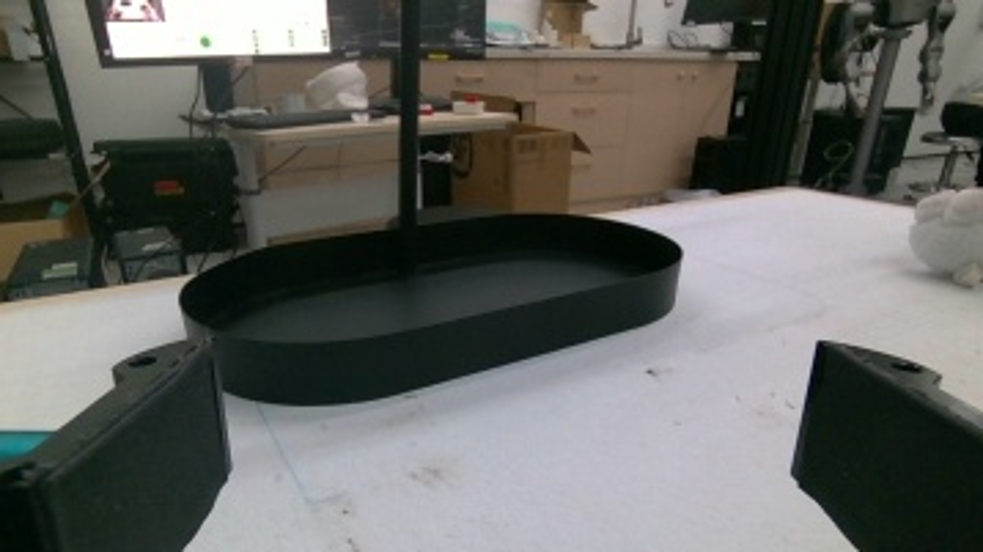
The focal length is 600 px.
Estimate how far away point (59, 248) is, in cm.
153.2
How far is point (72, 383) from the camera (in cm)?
28.0
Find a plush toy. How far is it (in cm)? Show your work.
Location: (967, 226)
Edges: (970, 190), (970, 284)
Size in pixels = 284 - 190 = 94 px
Actual size: about 6.0 cm
Distance = focal length * actual size / size in pixels = 600 * 6.0 / 94 = 38.3 cm
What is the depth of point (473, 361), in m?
0.280
